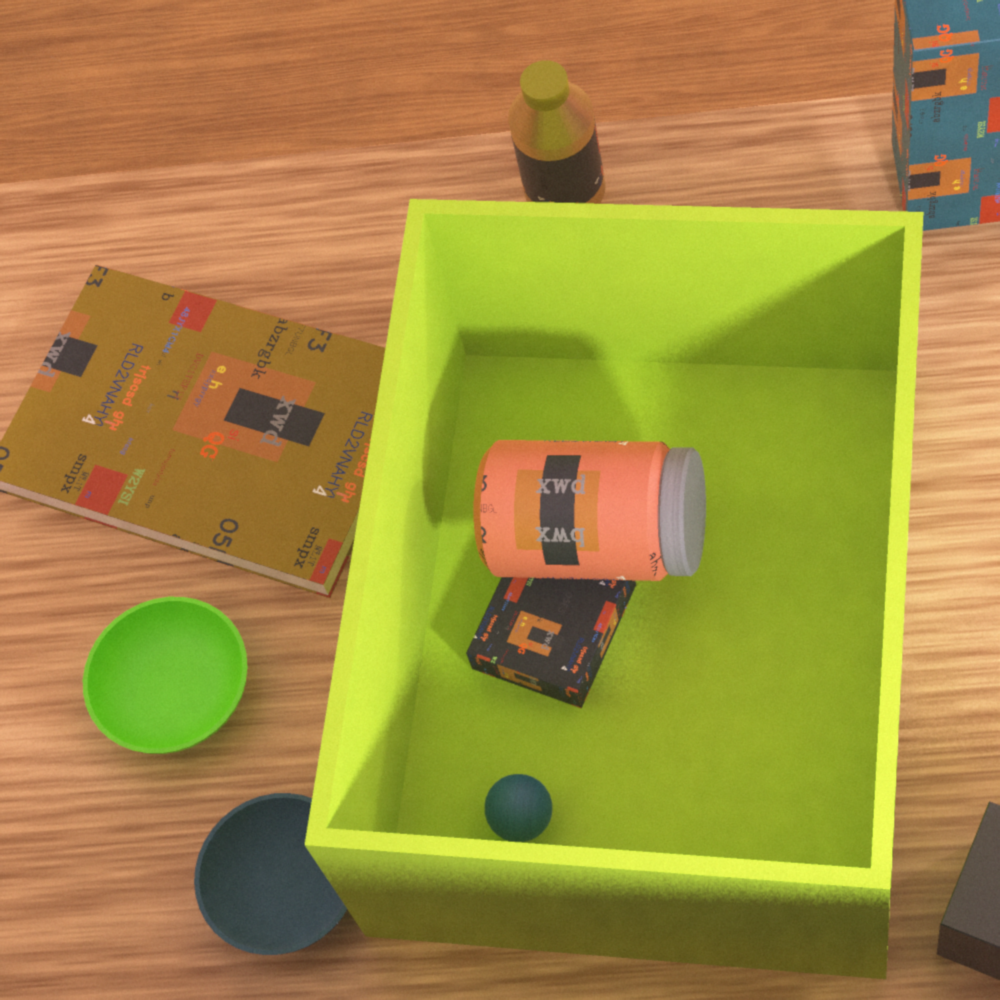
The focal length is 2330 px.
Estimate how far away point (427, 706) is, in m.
1.416
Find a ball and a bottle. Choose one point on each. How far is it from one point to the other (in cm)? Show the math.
Ball: at (518, 808), depth ≈ 133.8 cm
Bottle: at (555, 138), depth ≈ 148.3 cm
Difference across the image ≈ 40.8 cm
Depth difference = 148.3 − 133.8 = 14.5 cm
Total distance = √(difference across the image² + depth difference²) = √(40.8² + 14.5²) = 43.3 cm
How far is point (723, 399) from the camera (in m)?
1.482
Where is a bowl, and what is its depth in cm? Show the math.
Pixel: (165, 675)
Edge pixels: (83, 675), (246, 675)
Size in pixels = 246 − 83 = 163 px
True size ≈ 10.1 cm
Distance from the camera = focal length × true size / size in pixels = 2330 × 10.1 / 163 = 144.4 cm
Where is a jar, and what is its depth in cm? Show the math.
Pixel: (590, 509)
Edge pixels: (474, 509), (705, 511)
Size in pixels = √((705 − 474)² + (511 − 509)²) = 231 px
True size ≈ 13.7 cm
Distance from the camera = focal length × true size / size in pixels = 2330 × 13.7 / 231 = 138.2 cm
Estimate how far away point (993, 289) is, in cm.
149.5
